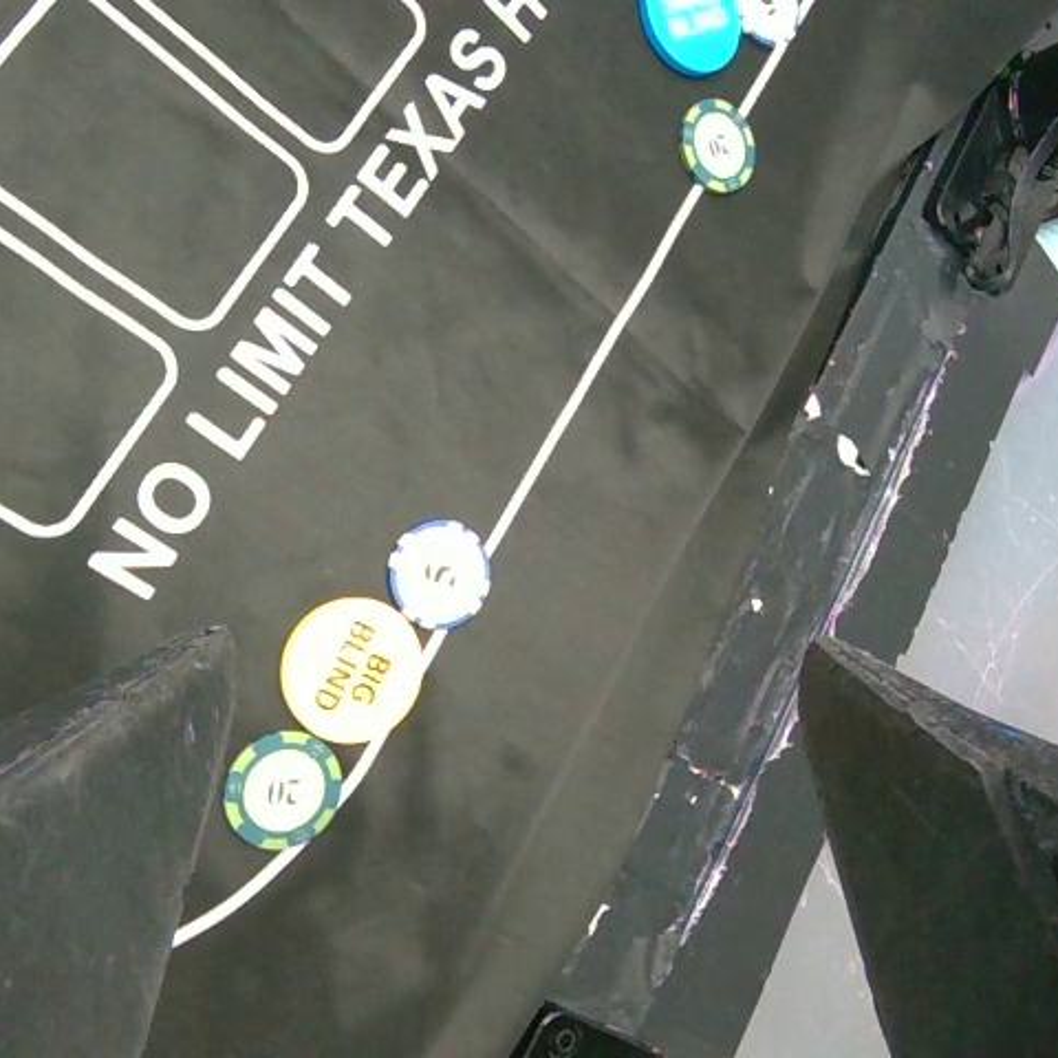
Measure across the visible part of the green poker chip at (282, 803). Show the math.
True size ≈ 4.0 cm
Endpoints: (282, 732), (282, 849)
Size in the image = 849 - 732 = 117 px
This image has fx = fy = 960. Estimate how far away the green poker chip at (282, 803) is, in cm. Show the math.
Distance from the camera = focal length · true size / size in the image = 960 · 4.0 / 117 = 32.8 cm
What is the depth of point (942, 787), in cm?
9.9
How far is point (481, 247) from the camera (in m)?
0.36
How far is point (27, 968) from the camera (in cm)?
9.0
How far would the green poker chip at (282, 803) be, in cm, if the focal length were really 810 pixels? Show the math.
Distance from the camera = focal length · true size / size in the image = 810 · 4.0 / 117 = 27.7 cm
